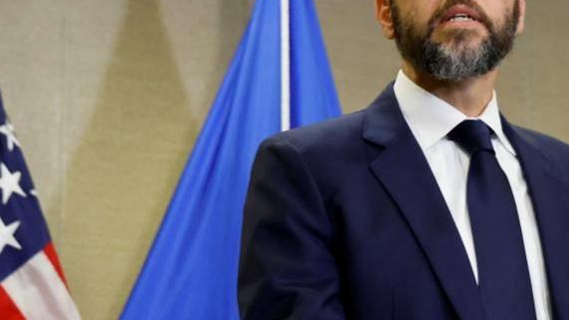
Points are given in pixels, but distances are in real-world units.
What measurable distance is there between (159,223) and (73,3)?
0.72m

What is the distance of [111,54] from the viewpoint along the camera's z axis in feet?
27.6

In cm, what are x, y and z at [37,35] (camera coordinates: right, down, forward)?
(-74, -37, 821)

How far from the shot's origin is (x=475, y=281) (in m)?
3.60

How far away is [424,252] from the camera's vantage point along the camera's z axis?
142 inches

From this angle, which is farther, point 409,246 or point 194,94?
point 194,94

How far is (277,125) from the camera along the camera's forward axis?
7882 mm

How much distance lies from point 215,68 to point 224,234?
116 centimetres

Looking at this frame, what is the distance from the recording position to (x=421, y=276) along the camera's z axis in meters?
3.59

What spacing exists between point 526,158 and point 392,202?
1.14ft

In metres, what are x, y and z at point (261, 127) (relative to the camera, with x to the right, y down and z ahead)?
(-0.07, -0.09, 7.86)

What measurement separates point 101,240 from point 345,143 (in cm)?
432

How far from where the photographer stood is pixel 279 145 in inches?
152

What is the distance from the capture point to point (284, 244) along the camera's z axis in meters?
3.60

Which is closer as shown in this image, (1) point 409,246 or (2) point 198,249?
(1) point 409,246

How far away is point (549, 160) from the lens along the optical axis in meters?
4.09

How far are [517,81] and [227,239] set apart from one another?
2374 mm

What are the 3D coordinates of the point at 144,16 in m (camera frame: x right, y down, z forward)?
(-0.43, -0.45, 8.56)

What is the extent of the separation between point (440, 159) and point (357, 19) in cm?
534

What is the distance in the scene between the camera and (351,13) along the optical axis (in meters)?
9.23
